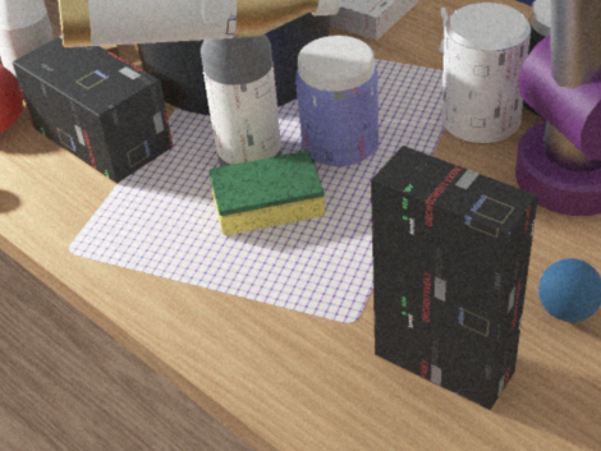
### Give the depth of pixel [535, 182] relative to the camera.
A. 0.40m
B. 0.82m
C. 0.19m
D. 0.09m
B

### Give the depth of the can near [483, 72] relative to the camera.
A. 0.84m
B. 0.45m
A

### Give the depth of pixel [46, 203] relative to the camera.
A. 0.88m
B. 1.74m
A

